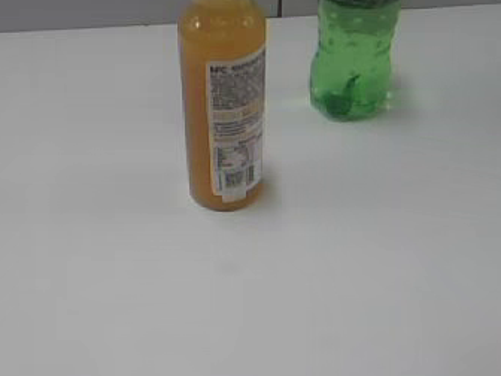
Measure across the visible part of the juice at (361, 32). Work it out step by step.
Physical size ≈ 5.5 cm
Edge pixels: (318, 28), (393, 35)
Apparent size = sqrt((393 - 318)^2 + (35 - 28)^2) = 75 px
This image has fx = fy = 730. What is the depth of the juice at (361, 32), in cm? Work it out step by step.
Distance = focal length * physical size / apparent size = 730 * 5.5 / 75 = 53.5 cm
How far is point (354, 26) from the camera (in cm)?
51.8
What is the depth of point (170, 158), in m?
0.549
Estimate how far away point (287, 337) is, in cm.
43.1
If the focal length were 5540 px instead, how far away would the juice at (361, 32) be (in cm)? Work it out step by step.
Distance = focal length * physical size / apparent size = 5540 * 5.5 / 75 = 406.3 cm
